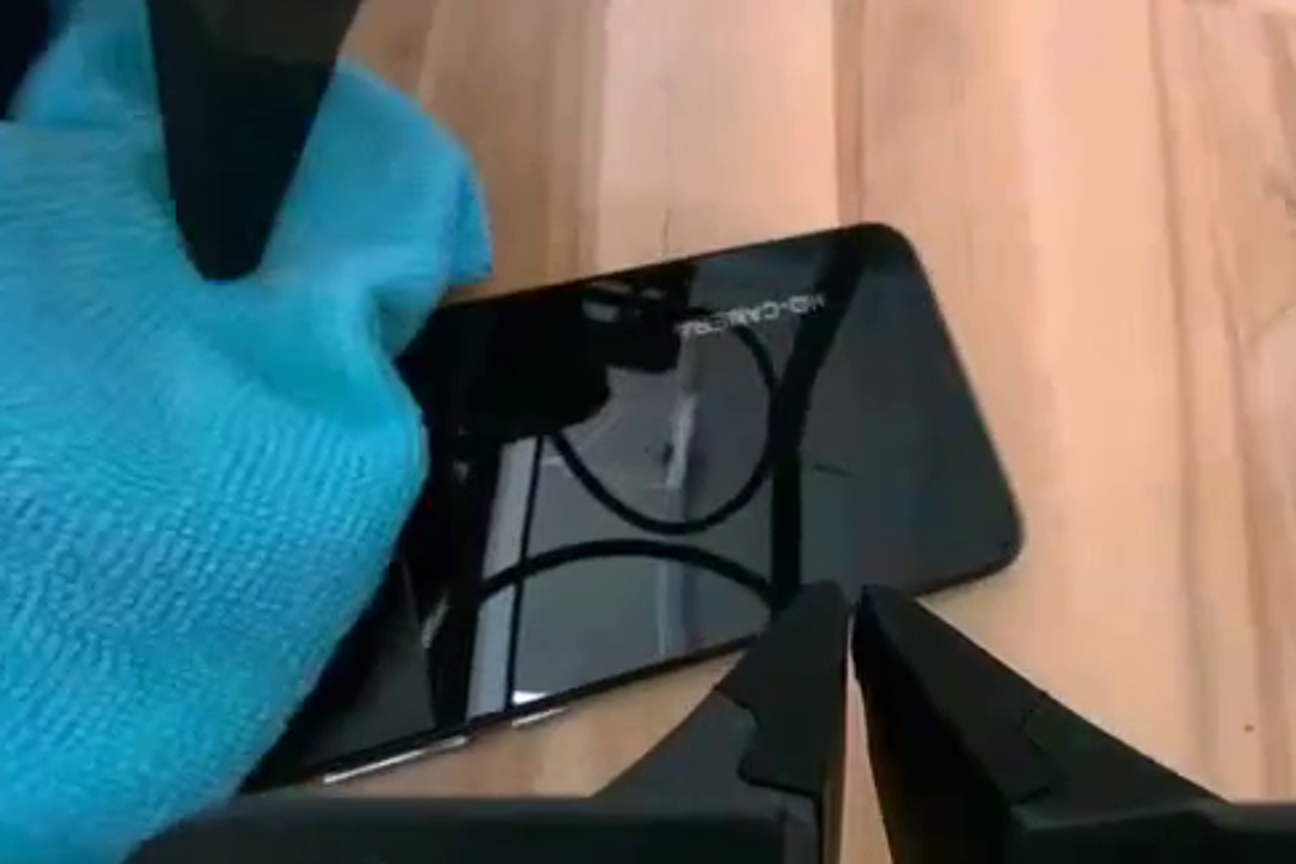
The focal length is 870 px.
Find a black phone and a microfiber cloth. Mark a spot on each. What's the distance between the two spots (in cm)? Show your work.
Black phone: pixel (710, 444), depth ~ 16.2 cm
Microfiber cloth: pixel (166, 654), depth ~ 11.0 cm
Difference in the image plane ~ 7.2 cm
Depth difference = 16.2 - 11.0 = 5.2 cm
Distance = sqrt(difference in the image plane**2 + depth difference**2) = sqrt(7.2**2 + 5.2**2) = 8.9 cm
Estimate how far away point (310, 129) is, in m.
0.133
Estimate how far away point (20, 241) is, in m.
0.107
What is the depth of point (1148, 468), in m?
0.175
